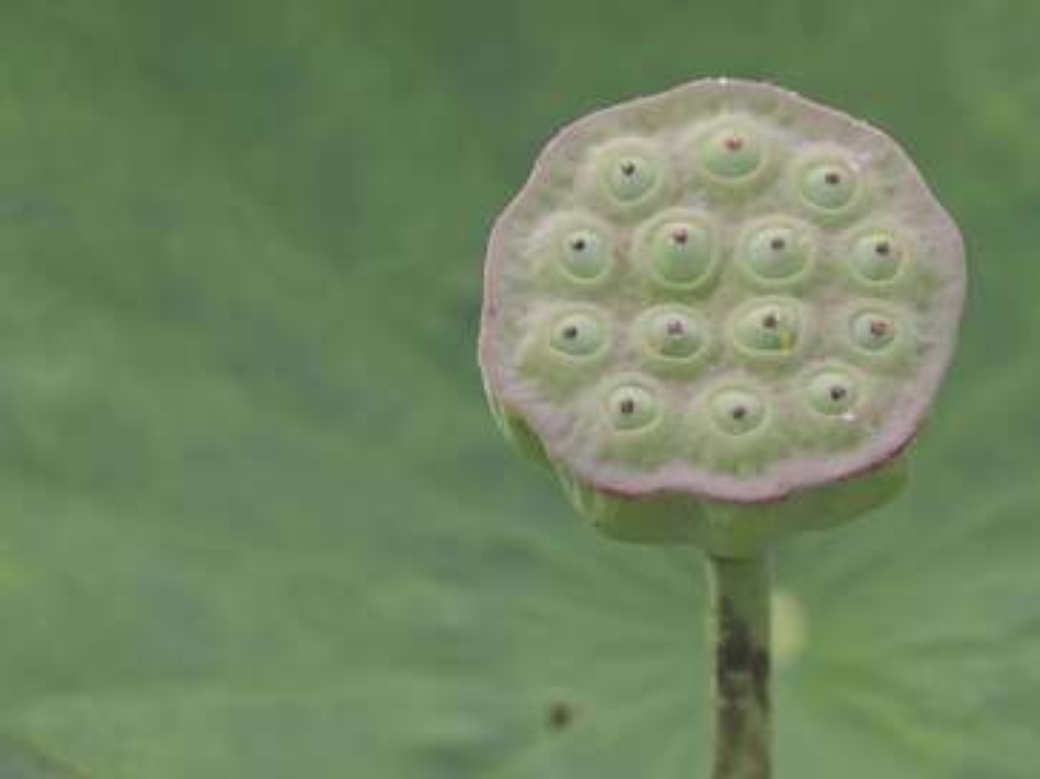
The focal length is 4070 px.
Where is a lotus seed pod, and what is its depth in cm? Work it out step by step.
Location: (720, 316)
Edges: (485, 379), (961, 247)
Size in pixels = √((961 - 485)² + (379 - 247)²) = 494 px
Actual size ≈ 8.5 cm
Distance = focal length × actual size / size in pixels = 4070 × 8.5 / 494 = 70.0 cm
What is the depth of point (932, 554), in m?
0.83
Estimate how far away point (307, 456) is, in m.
0.85
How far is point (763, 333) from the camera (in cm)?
69.3
